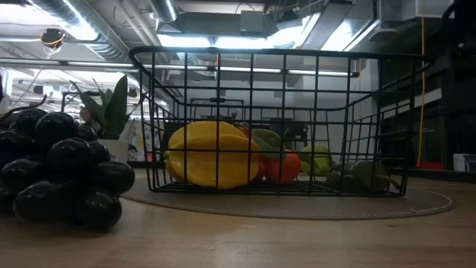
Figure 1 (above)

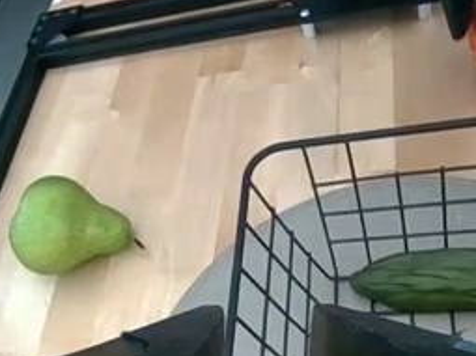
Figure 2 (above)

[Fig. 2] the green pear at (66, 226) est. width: 3 inches
